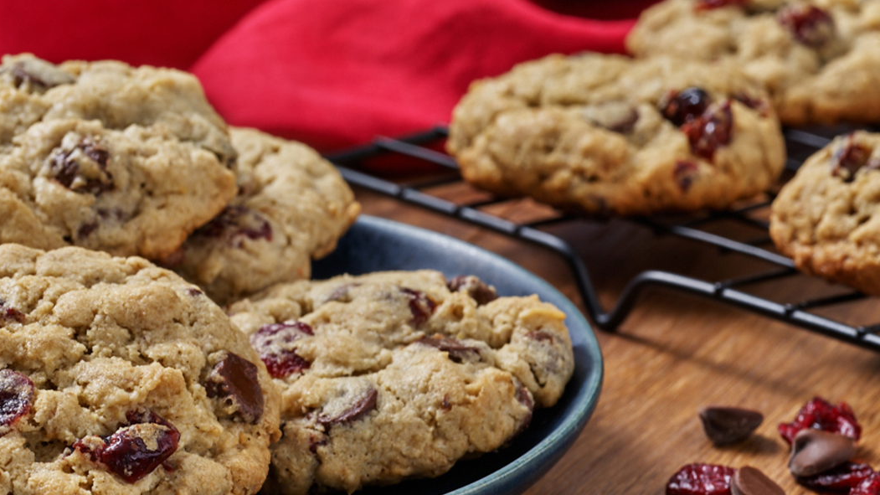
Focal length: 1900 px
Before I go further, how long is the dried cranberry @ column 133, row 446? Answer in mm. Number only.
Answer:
14
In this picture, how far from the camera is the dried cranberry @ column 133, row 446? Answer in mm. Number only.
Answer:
280
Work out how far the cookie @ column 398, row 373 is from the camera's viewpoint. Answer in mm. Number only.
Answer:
311
